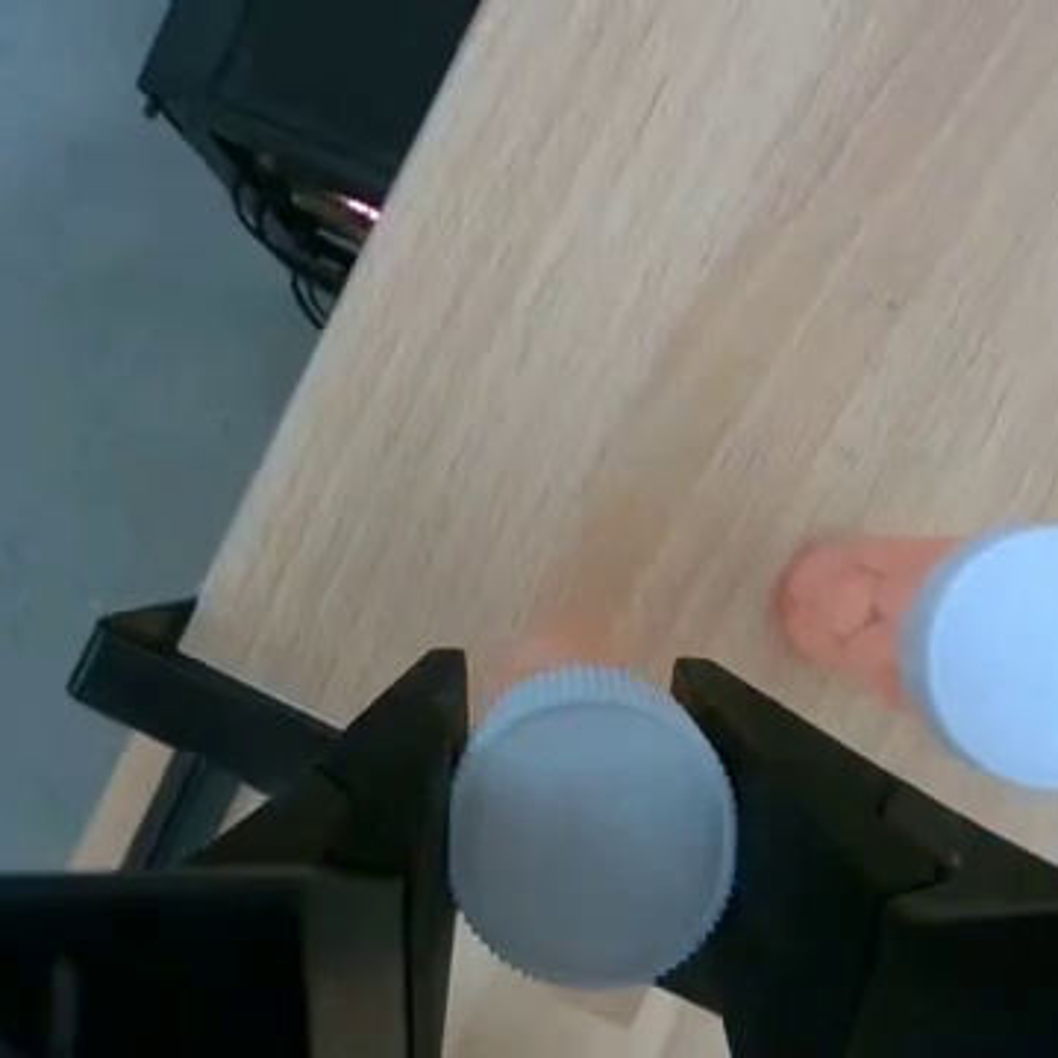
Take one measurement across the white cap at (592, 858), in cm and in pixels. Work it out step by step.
True size: about 2.7 cm
Endpoints: (592, 668), (592, 985)
Size in pixels = 985 - 668 = 317 px
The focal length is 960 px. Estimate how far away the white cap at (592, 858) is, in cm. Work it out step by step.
Distance = focal length * true size / size in pixels = 960 * 2.7 / 317 = 8.2 cm
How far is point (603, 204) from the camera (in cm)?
15.3
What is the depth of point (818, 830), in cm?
6.5
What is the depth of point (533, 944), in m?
0.08
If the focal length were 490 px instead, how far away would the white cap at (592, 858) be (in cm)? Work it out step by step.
Distance = focal length * true size / size in pixels = 490 * 2.7 / 317 = 4.2 cm
